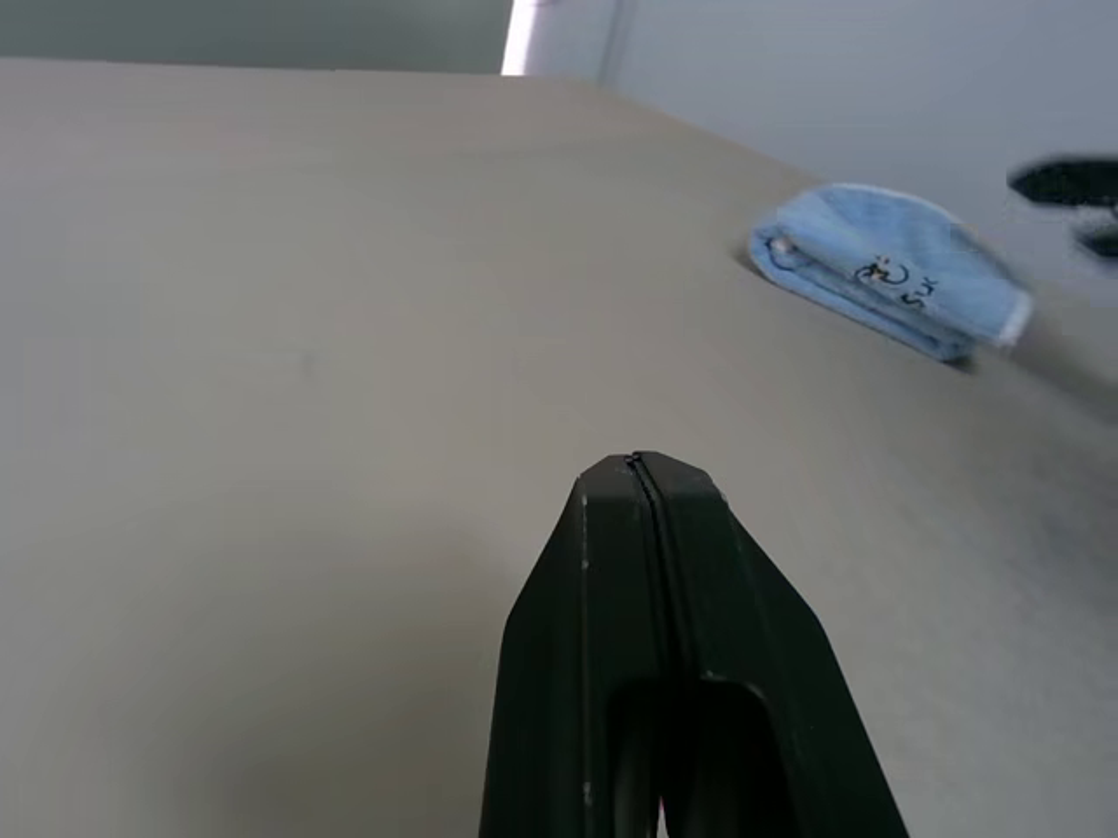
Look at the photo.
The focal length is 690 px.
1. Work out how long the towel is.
150 millimeters.
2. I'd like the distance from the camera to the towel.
395 millimeters.
